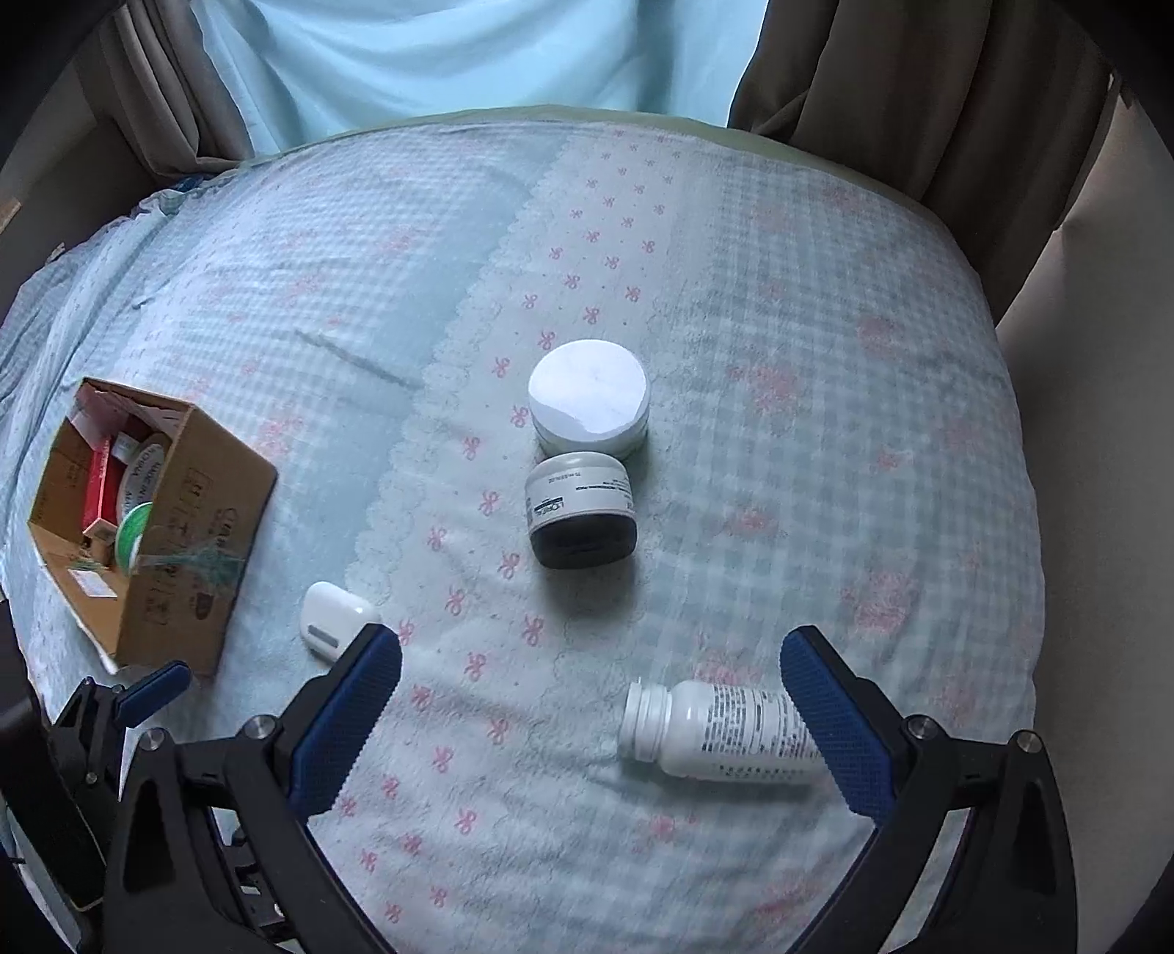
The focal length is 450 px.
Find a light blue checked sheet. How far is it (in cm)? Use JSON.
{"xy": [843, 412], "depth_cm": 26.0}
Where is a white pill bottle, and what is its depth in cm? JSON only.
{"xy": [715, 729], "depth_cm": 16.8}
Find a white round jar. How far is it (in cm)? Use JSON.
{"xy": [590, 397], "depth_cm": 23.2}
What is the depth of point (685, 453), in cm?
25.7
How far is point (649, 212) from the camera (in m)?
0.334
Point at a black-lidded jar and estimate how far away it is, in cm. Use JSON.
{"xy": [580, 511], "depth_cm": 20.1}
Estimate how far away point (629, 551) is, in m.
0.218
